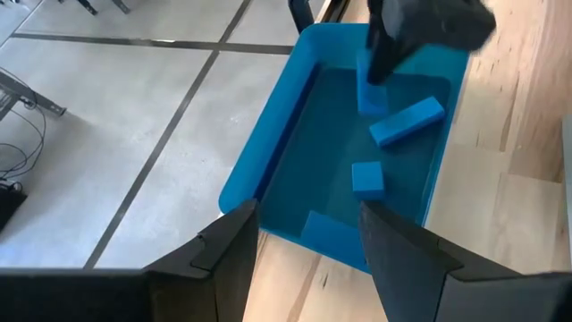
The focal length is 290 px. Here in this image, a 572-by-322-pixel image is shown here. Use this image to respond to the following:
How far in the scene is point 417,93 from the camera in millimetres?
334

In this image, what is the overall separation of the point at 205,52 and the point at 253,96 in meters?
0.659

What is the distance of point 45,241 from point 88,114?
3.167 ft

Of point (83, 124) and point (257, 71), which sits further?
point (83, 124)

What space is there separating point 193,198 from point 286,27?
1174 millimetres

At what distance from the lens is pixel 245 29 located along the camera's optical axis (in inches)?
76.68

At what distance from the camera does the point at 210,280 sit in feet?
0.186

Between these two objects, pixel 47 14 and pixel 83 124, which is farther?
pixel 47 14

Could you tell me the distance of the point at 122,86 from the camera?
85.45 inches

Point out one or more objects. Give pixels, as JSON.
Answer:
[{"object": "block", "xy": [371, 89]}]

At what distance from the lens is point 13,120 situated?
8.387 ft

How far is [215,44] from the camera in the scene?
1978 millimetres

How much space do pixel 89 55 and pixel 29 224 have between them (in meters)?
1.588

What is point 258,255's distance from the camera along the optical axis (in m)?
0.320

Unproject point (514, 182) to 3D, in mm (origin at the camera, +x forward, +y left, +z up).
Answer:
(262, -207, -17)

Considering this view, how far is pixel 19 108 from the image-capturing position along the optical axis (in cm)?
262.4

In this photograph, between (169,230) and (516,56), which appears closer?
(516,56)

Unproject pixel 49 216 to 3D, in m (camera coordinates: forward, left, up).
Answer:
(1.800, 1.500, -0.330)
